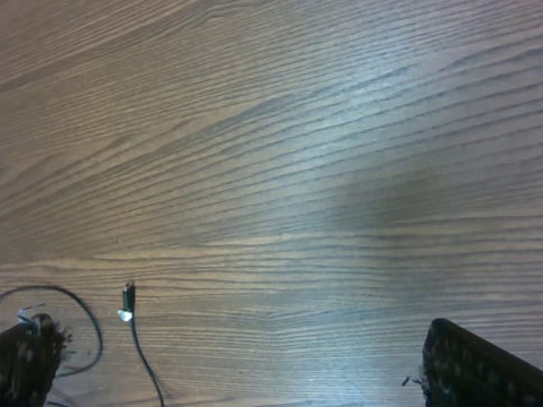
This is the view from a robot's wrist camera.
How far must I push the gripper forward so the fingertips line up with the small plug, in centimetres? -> 24.8
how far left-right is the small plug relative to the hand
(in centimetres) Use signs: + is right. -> -13.0
